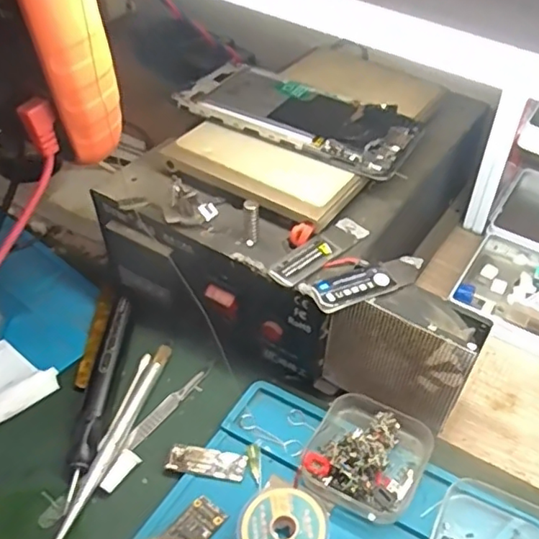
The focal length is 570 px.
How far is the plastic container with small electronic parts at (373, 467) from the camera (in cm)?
32.1
